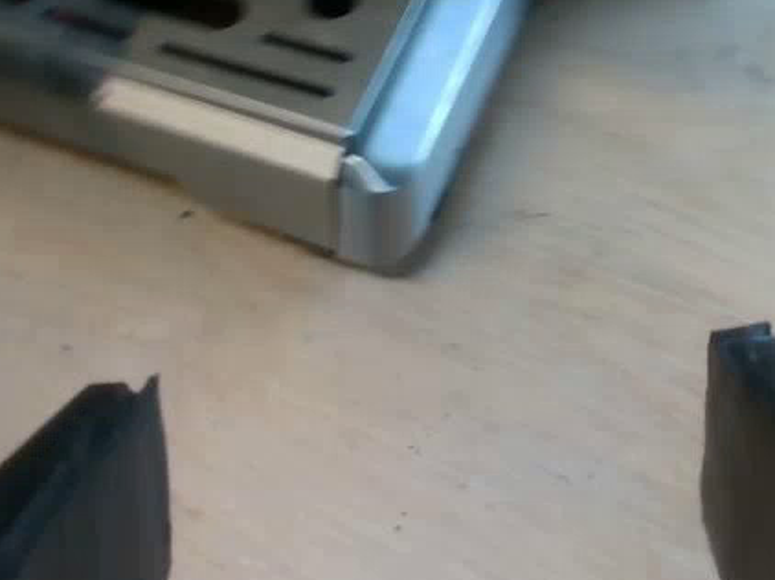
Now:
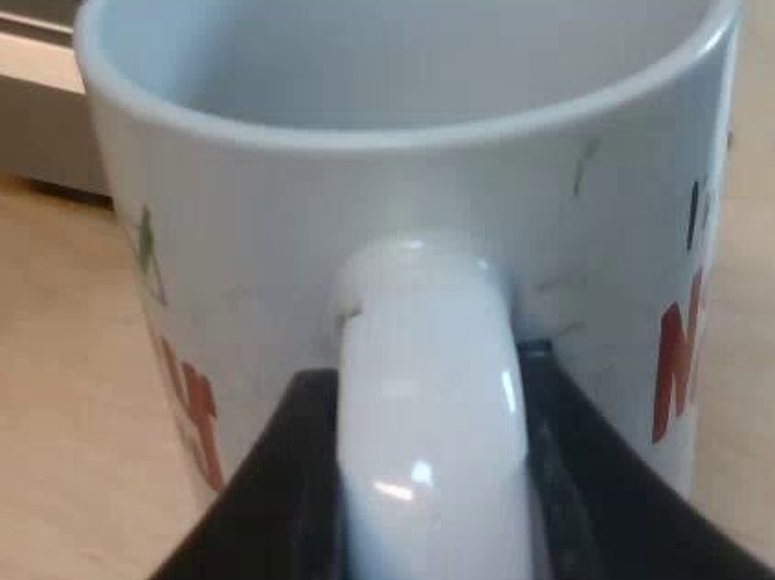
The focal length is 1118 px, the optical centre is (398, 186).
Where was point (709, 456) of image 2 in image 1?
out of view
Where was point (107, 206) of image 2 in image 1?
[296, 240]
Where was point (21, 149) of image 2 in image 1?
[229, 196]
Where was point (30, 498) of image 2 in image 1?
[214, 469]
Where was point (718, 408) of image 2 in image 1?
out of view
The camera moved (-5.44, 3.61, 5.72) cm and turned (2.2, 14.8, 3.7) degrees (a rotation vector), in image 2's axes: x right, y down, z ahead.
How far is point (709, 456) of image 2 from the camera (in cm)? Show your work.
Same point in image 1: out of view, so can't triangulate
Estimated depth ≈ 31.1 cm
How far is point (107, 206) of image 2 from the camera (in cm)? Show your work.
Same point in image 1: (296, 240)
Lens distortion: small
With the camera's turn undone = (296, 240) rotated by (-2.2, -14.8, -3.7) degrees = (-4, 304)
Disparity in x = -4 − 107 = -111 px
Pixels from centre = -4 − 398 = -402 px
Depth = (focal length × move right − pixels from centre × move ahead) / disparity = (1118 × (-5.44) − (-402) × 5.72) / (-111) = (-6081.92 − (-2299.44)) / (-111) = -3782.48 / (-111) = 34.1 cm
